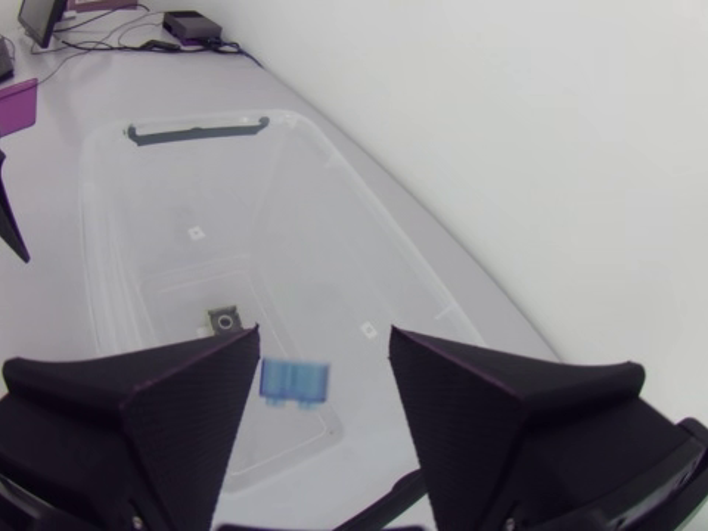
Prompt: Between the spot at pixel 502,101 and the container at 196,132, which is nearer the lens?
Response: the container at 196,132

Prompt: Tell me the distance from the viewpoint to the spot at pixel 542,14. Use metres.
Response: 0.321 metres

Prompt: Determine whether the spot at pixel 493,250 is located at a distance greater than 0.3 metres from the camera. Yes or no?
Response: yes

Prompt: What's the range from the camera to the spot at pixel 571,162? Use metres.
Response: 0.396 metres

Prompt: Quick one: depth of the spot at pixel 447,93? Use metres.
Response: 0.483 metres

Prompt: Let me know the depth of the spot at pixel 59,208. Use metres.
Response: 0.296 metres

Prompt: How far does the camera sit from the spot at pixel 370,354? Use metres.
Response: 0.363 metres

